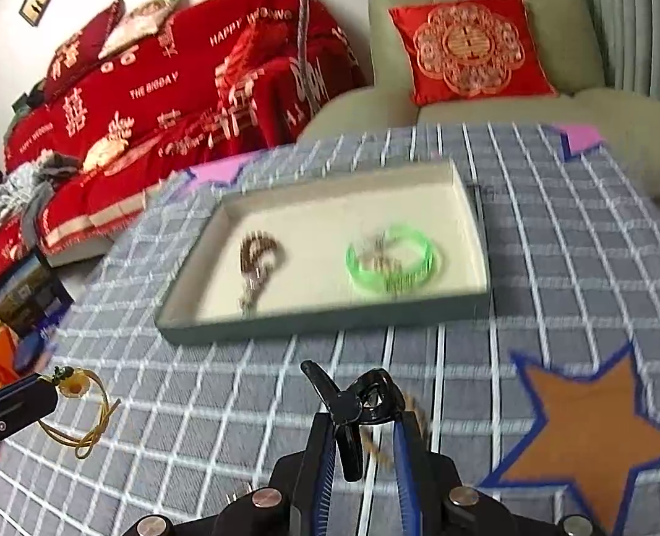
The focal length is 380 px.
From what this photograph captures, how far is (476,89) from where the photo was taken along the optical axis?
875mm

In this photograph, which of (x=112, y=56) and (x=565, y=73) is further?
(x=112, y=56)

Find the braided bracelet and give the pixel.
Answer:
[415,409]

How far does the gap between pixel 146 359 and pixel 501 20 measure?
114.4 cm

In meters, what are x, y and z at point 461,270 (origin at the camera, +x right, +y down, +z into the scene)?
(0.110, 0.000, 0.306)

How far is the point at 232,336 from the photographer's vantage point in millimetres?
306

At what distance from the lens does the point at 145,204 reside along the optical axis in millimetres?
1200

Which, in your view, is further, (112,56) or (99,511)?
(112,56)

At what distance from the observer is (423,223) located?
366 mm

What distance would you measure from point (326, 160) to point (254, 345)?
12.60 inches

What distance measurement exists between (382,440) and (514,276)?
6.78 inches

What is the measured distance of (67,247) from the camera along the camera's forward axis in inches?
56.62

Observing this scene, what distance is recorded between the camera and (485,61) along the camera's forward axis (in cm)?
85.4

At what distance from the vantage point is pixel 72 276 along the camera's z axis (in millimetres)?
1664

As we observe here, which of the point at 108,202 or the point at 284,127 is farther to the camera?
the point at 108,202

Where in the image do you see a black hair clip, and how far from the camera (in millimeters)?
(354, 409), 113 millimeters

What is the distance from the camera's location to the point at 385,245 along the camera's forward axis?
1.150 feet

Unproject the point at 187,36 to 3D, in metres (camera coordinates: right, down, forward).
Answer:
(-0.638, -1.052, 1.379)

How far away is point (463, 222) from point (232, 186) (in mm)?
348
